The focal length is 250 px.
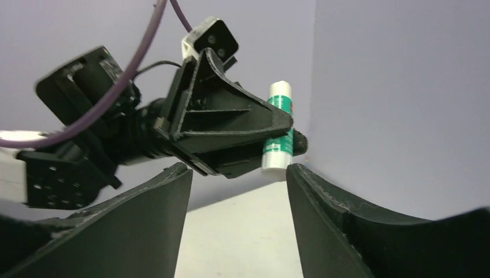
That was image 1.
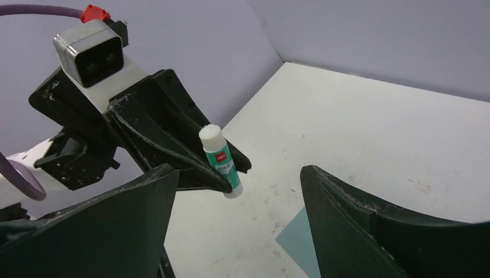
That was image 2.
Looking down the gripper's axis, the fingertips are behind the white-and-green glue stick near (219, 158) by 3.6 centimetres.
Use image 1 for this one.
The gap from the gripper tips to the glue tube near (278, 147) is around 2.9 centimetres.
